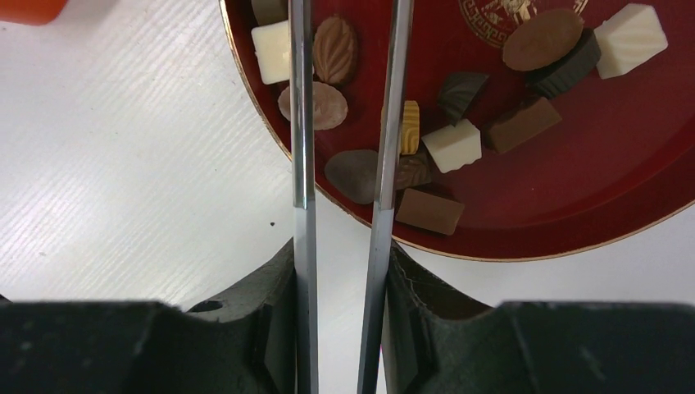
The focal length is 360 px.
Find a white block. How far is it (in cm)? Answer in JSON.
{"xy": [452, 144], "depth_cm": 18.4}
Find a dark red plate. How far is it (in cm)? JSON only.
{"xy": [592, 182], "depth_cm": 21.4}
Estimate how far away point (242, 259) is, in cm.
24.1
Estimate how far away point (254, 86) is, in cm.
18.0
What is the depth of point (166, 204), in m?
0.229
